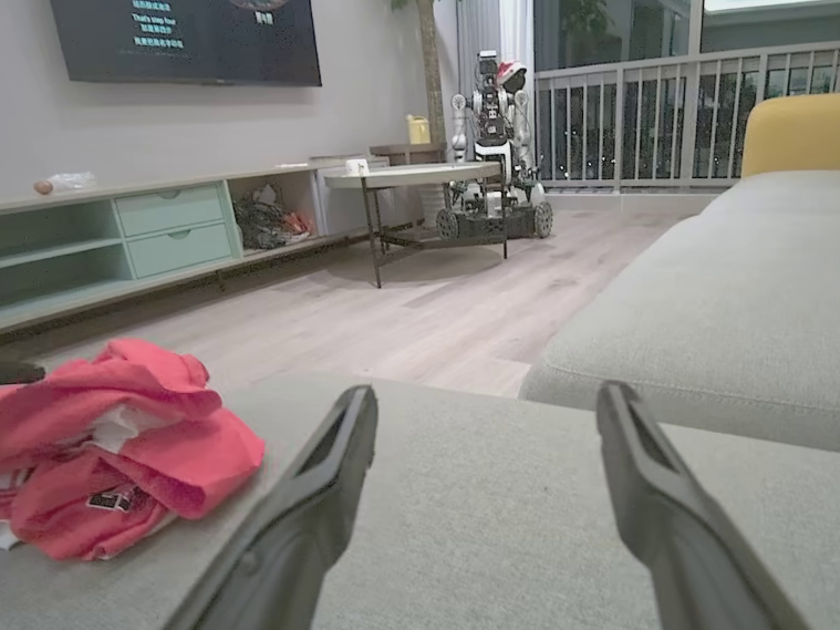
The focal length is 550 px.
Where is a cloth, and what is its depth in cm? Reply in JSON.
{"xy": [65, 460], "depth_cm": 32.2}
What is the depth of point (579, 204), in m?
4.143
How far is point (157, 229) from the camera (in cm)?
203.9
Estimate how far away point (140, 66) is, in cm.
210.8
